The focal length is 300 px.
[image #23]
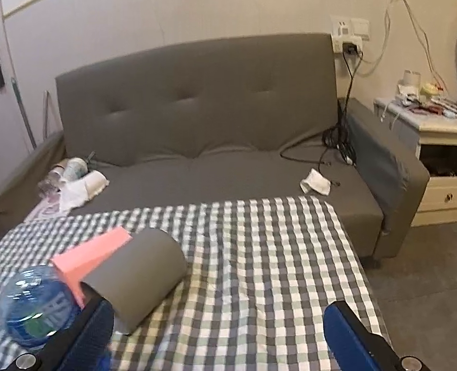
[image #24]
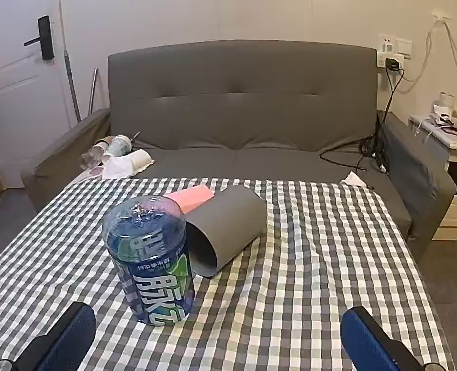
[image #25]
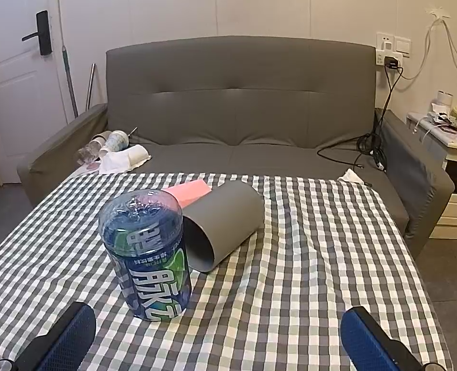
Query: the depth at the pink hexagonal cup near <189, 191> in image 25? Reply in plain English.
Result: Looking through the camera, the pink hexagonal cup near <189, 191> in image 25 is about 36.4 cm away.
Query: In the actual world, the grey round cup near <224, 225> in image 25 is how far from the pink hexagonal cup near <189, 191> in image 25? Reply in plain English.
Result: From the grey round cup near <224, 225> in image 25 to the pink hexagonal cup near <189, 191> in image 25 it is 8.8 cm.
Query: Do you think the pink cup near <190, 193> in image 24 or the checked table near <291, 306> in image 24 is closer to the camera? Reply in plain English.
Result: Between the pink cup near <190, 193> in image 24 and the checked table near <291, 306> in image 24, the one that comes first in depth is the checked table.
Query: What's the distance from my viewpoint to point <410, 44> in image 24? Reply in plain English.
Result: The distance from the camera to point <410, 44> in image 24 comes out to 103.3 cm.
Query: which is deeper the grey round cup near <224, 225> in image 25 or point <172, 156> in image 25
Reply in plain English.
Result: As for the grey round cup near <224, 225> in image 25 and point <172, 156> in image 25, the farther away is point <172, 156> in image 25.
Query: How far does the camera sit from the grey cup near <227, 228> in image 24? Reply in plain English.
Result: Seen from the camera, the grey cup near <227, 228> in image 24 lies at a depth of 29.9 cm.
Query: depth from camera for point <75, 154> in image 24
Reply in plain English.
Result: The distance from the camera to point <75, 154> in image 24 is 106.2 cm.
